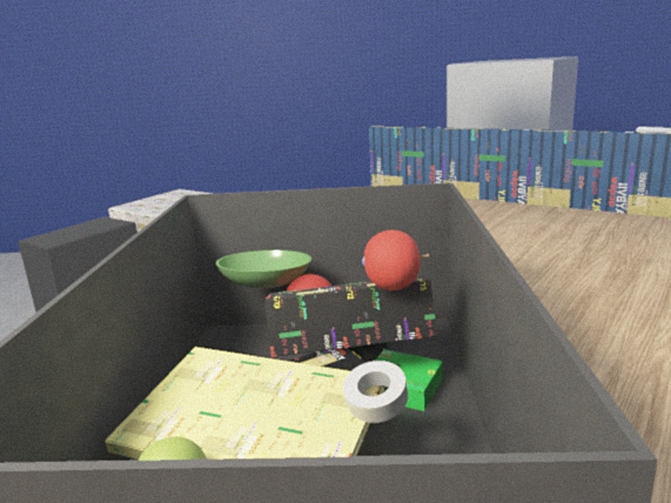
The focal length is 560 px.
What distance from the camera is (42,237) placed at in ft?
5.448

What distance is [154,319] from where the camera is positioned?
27.18 inches

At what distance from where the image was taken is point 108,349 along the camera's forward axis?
0.566 meters

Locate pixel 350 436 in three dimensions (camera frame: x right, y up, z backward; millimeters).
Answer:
(13, -163, -495)

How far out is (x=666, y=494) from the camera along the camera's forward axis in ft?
1.719

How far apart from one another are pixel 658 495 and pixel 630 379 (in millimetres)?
207

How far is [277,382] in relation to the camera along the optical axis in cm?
57.2

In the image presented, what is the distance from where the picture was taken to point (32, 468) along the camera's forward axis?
27.5cm

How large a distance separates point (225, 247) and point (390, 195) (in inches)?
10.45

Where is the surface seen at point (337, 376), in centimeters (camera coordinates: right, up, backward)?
(0.2, -12.8, -57.3)

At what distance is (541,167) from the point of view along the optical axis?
4.818 ft

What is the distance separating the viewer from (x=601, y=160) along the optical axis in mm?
1381

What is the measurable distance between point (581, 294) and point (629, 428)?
28.58 inches

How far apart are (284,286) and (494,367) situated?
402 millimetres

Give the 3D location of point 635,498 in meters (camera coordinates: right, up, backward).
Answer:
(0.141, -0.117, -0.265)

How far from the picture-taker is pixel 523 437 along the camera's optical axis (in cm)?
46.3
